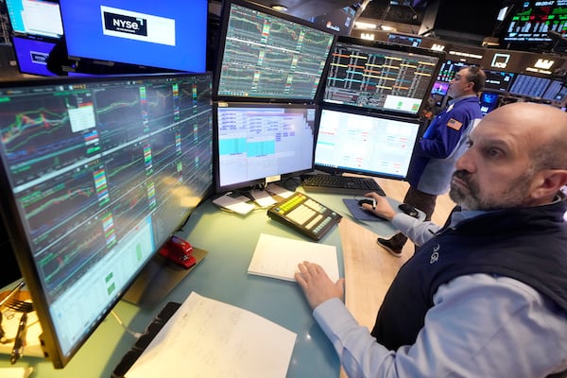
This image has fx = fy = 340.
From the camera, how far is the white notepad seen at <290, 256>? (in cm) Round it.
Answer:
102 cm.
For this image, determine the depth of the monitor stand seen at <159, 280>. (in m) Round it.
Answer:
0.87 m.
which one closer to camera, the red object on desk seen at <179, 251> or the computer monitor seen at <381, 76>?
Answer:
The red object on desk.
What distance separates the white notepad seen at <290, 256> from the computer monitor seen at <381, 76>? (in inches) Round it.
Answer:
38 in.
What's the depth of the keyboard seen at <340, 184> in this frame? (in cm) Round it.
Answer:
157 cm.
